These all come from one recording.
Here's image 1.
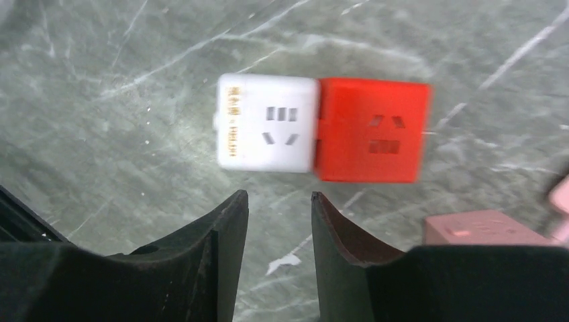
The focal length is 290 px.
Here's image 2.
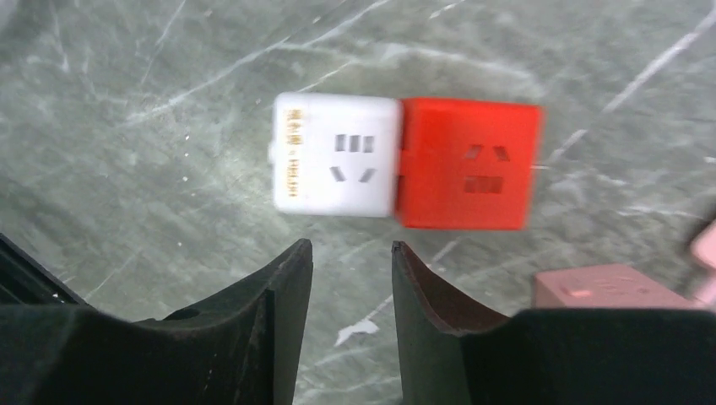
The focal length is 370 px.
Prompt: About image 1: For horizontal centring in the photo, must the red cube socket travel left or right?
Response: Left

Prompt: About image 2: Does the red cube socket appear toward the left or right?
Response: Right

